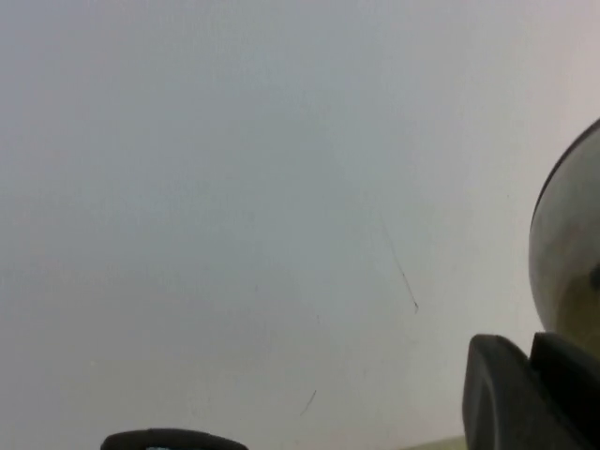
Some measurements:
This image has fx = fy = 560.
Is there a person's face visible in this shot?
No, there's no face in view.
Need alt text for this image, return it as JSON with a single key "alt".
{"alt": "Wrist-camera view of a plain pale surface with dark parts at the lower edge and a rounded light object on the right"}
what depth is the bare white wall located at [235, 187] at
About 40.8 cm.
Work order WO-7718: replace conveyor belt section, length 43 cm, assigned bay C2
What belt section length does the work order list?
The work order lists a length of 43 cm.
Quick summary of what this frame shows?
A mostly empty pale surface with a few thin scratch-like marks, plus dark shapes along the bottom and a rounded whitish object at the right edge.
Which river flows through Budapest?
The Danube
